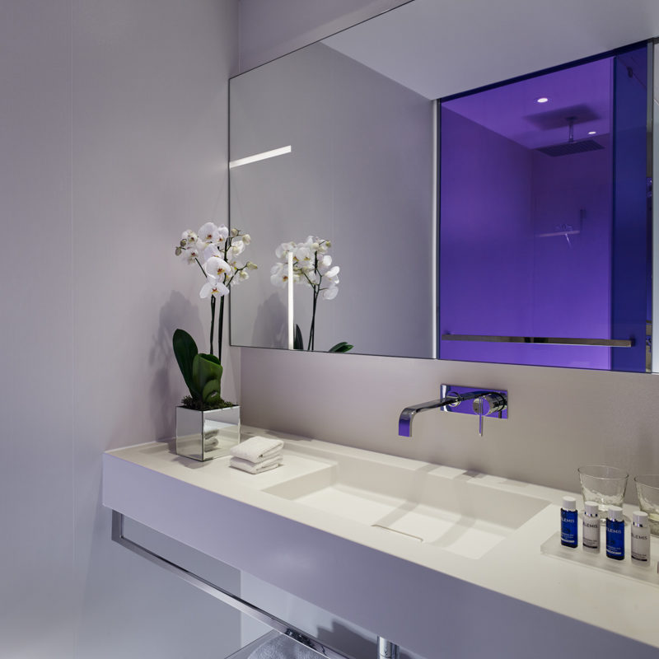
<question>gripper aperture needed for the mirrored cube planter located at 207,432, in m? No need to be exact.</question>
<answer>0.1 meters</answer>
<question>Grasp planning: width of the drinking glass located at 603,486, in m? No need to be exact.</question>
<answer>0.1 meters</answer>
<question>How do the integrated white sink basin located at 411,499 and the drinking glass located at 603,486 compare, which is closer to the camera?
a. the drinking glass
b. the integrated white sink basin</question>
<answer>a.</answer>
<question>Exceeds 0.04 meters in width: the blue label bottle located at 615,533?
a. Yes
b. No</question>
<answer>b.</answer>
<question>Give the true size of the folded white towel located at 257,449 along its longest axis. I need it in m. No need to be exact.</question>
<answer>0.1 meters</answer>
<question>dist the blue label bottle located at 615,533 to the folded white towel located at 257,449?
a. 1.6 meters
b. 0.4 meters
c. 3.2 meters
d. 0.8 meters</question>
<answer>d.</answer>
